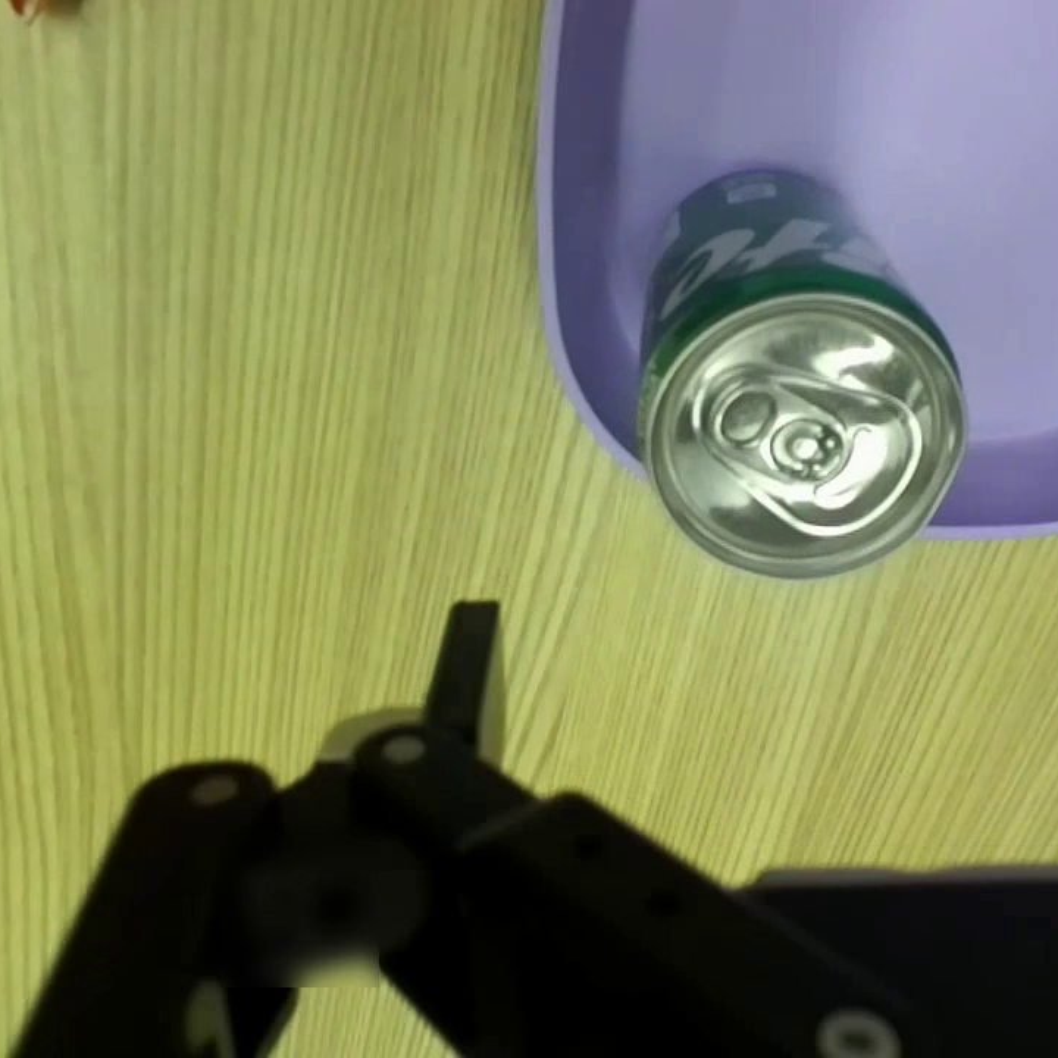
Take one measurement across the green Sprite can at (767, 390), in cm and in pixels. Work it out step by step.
Physical size ≈ 5.3 cm
Edge pixels: (651, 478), (904, 287)
Size in pixels = √((904 − 651)² + (478 − 287)²) = 317 px
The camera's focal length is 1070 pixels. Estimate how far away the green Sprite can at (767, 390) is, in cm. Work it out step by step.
Depth = focal length × physical size ÷ size in pixels = 1070 × 5.3 ÷ 317 = 17.9 cm
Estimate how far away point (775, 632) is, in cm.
33.0
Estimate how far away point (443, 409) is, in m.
0.30
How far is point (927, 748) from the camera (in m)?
0.35
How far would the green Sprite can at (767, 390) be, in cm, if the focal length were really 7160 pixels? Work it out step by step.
Depth = focal length × physical size ÷ size in pixels = 7160 × 5.3 ÷ 317 = 119.7 cm
